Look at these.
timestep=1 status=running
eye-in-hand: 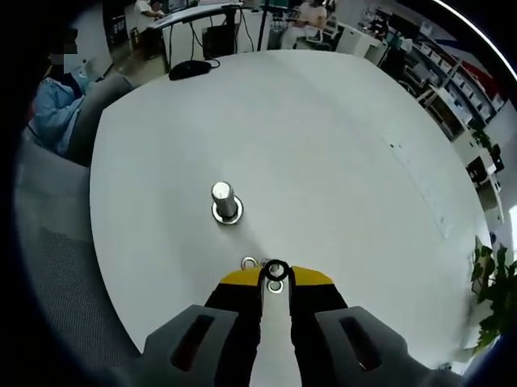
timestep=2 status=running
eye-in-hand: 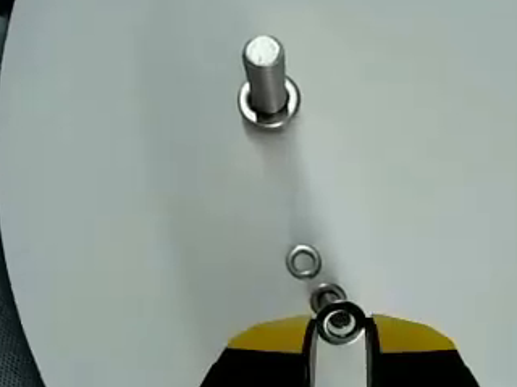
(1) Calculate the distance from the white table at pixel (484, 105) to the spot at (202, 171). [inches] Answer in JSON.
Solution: {"answer_in": 7.7}
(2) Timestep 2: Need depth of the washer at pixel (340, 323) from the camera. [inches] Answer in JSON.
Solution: {"answer_in": 4.7}
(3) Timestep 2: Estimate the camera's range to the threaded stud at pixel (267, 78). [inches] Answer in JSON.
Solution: {"answer_in": 6.0}
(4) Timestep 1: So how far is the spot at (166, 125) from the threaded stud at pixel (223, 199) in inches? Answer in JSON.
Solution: {"answer_in": 8.7}
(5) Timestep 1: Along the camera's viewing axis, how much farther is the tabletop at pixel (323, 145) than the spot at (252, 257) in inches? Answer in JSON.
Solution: {"answer_in": 3.3}
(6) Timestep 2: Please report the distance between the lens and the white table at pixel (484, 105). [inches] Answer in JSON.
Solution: {"answer_in": 7.6}
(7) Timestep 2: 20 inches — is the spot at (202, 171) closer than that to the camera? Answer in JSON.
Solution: {"answer": true}
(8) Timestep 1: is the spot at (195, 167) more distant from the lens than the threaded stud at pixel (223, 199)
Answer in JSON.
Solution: {"answer": true}
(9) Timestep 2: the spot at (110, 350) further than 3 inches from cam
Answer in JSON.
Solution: {"answer": true}
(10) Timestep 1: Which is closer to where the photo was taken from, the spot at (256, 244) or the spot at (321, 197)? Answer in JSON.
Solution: {"answer": "spot at (256, 244)"}
